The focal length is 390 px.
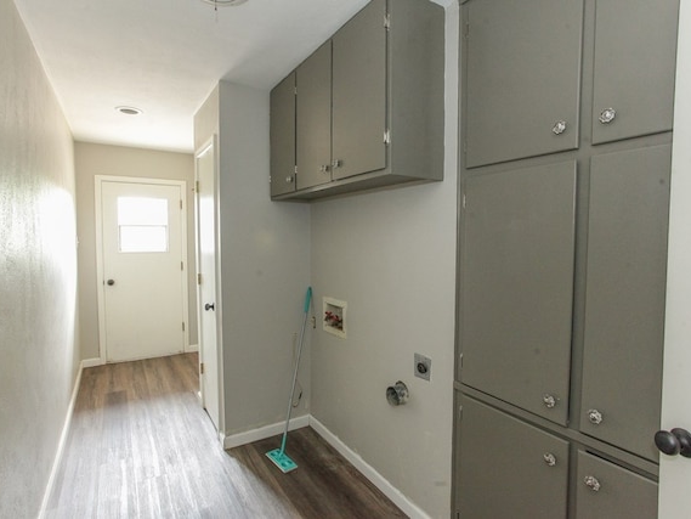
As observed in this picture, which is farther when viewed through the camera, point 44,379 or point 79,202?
point 79,202

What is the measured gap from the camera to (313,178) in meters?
2.20

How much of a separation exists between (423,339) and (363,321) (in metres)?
0.53

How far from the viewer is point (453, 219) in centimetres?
169

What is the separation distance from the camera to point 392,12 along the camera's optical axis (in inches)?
63.5

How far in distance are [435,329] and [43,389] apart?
209cm

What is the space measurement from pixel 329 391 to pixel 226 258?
1166 millimetres

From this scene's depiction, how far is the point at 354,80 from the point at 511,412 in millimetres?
1563

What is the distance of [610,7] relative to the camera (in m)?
1.12

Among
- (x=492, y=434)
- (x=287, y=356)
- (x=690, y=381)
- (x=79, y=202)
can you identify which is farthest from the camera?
(x=79, y=202)

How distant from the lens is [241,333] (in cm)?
270

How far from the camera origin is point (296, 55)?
2.26m

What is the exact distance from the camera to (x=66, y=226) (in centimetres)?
321

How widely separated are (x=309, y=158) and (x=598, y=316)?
163 centimetres

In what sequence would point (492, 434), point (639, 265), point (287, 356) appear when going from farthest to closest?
point (287, 356)
point (492, 434)
point (639, 265)

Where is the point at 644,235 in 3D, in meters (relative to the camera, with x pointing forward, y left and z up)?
(1.07, -0.82, 0.07)

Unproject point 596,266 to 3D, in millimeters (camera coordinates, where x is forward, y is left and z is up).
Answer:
(1174, -754, -22)

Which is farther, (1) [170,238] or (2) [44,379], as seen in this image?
(1) [170,238]

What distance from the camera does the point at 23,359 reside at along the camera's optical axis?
171 cm

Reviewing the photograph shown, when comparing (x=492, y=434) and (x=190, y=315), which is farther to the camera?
(x=190, y=315)

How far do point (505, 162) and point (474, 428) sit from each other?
106 cm

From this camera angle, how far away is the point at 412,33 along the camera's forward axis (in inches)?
64.8

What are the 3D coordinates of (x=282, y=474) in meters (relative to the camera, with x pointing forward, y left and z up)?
(2.38, 0.38, -1.31)
